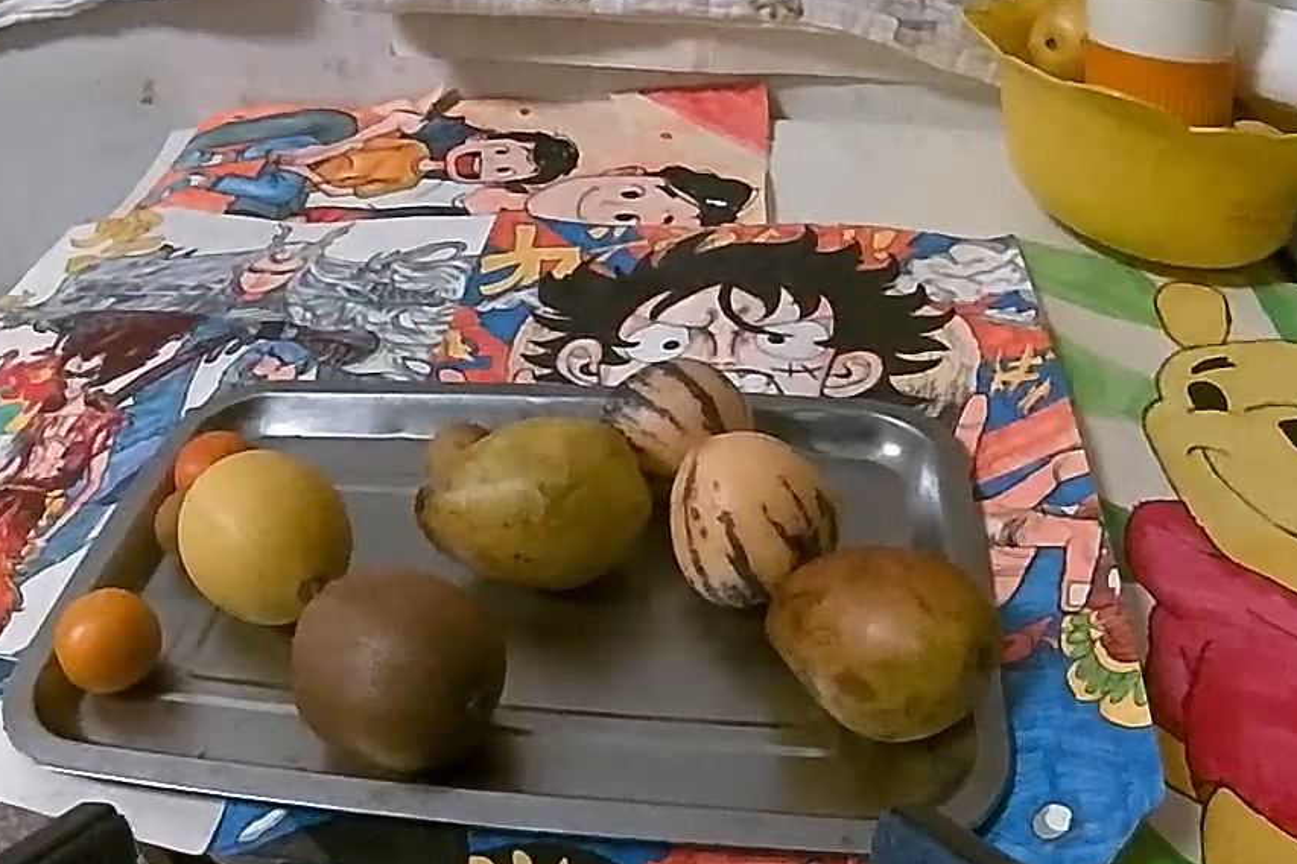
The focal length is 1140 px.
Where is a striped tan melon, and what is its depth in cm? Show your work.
Position in the image: (747, 504)
Endpoints: (679, 566), (808, 462)
Apparent span = sqrt((808 - 679)^2 + (566 - 462)^2) = 166 px
Real span: about 5.0 cm
Distance from the camera = focal length * real span / apparent span = 1140 * 5.0 / 166 = 34.3 cm
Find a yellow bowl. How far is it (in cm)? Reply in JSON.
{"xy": [1127, 175], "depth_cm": 44.3}
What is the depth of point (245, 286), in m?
0.545
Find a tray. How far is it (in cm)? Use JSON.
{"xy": [654, 717], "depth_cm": 32.5}
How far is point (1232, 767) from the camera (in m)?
0.285
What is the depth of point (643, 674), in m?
0.339
